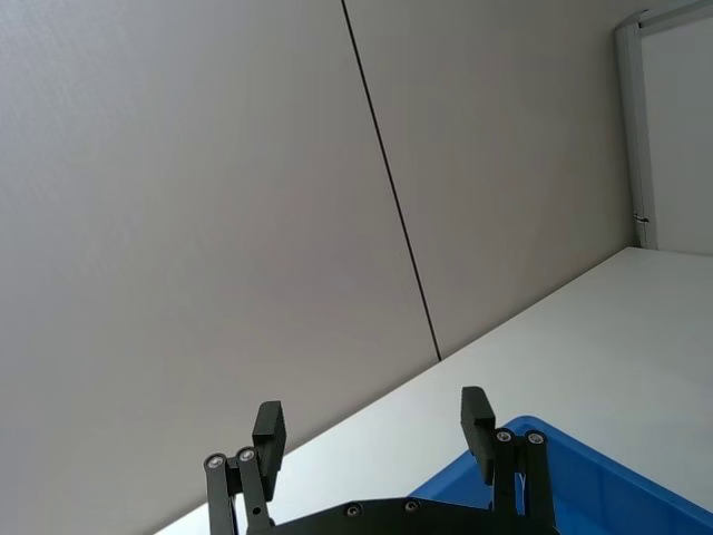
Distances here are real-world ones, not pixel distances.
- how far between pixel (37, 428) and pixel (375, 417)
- 345 millimetres
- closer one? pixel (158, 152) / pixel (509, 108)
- Pixel (158, 152)
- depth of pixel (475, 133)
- 588 millimetres
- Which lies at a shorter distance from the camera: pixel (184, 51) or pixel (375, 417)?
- Pixel (184, 51)
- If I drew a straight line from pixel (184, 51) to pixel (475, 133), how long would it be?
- 367 millimetres
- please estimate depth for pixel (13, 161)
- 371 millimetres
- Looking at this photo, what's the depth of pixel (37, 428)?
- 404 millimetres
